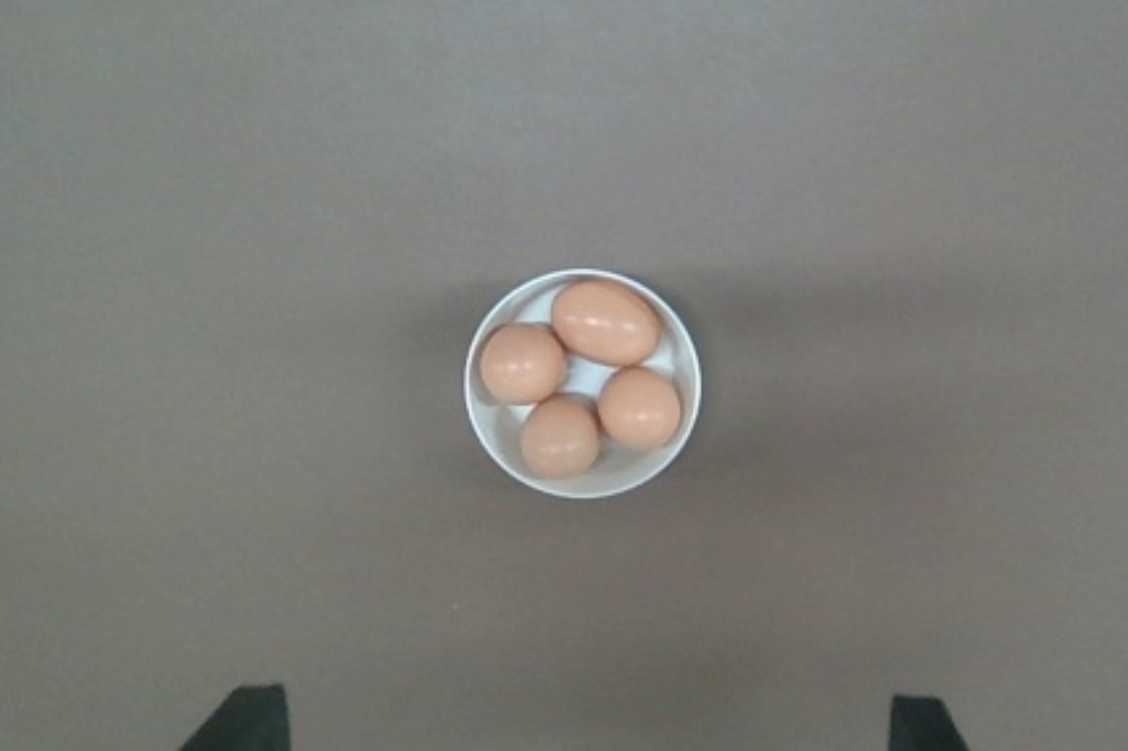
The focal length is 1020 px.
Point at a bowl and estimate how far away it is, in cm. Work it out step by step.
Pixel: (496, 422)
Edge pixels: (465, 384), (699, 384)
Size in pixels = 699 - 465 = 234 px
Actual size ~ 12.1 cm
Distance from the camera = focal length * actual size / size in pixels = 1020 * 12.1 / 234 = 52.7 cm
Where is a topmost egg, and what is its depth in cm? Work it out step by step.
Pixel: (602, 317)
Edge pixels: (552, 322), (657, 322)
Size in pixels = 657 - 552 = 105 px
Actual size ~ 5.4 cm
Distance from the camera = focal length * actual size / size in pixels = 1020 * 5.4 / 105 = 52.5 cm
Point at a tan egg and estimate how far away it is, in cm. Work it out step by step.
Pixel: (639, 401)
Edge pixels: (599, 409), (681, 409)
Size in pixels = 681 - 599 = 82 px
Actual size ~ 4.1 cm
Distance from the camera = focal length * actual size / size in pixels = 1020 * 4.1 / 82 = 51.0 cm
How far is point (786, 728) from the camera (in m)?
0.605
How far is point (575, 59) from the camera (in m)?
0.528
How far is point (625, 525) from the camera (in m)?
0.579
